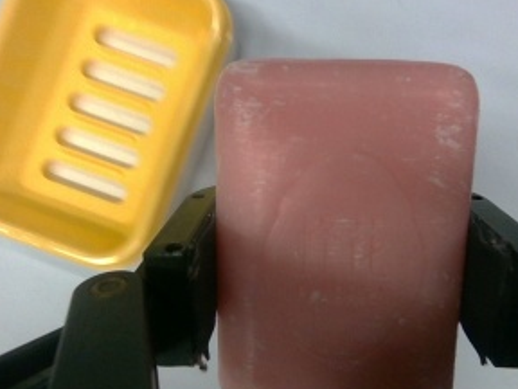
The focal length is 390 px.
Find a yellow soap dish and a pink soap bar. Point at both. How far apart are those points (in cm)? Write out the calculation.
Yellow soap dish: pixel (74, 139), depth ≈ 18.6 cm
Pink soap bar: pixel (348, 132), depth ≈ 6.5 cm
Difference across the image ≈ 11.4 cm
Depth difference = 18.6 - 6.5 = 12.1 cm
Straight-line distance = √(difference across the image² + depth difference²) = √(11.4² + 12.1²) = 16.6 cm
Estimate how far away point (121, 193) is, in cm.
18.6
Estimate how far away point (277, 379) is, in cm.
7.4
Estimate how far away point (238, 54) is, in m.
0.201
